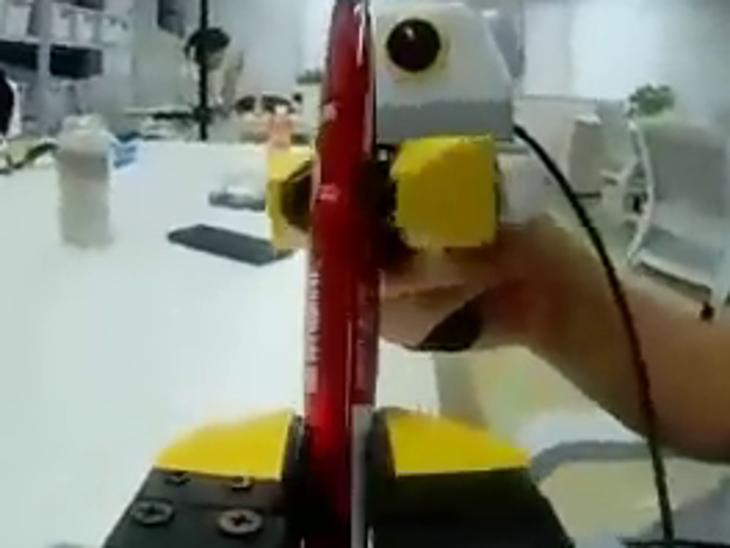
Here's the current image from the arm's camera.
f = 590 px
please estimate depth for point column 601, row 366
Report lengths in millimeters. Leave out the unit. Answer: 293
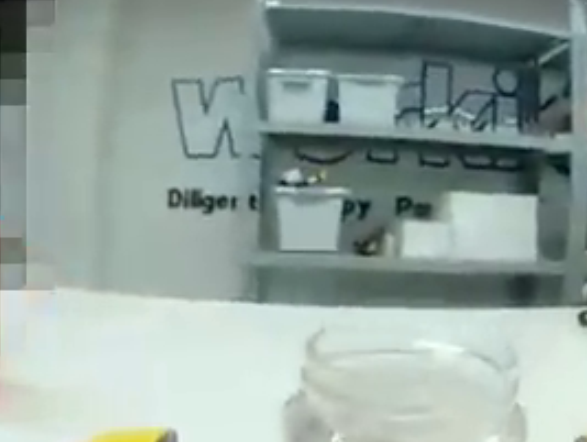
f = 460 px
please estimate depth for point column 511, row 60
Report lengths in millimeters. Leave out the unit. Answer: 2298
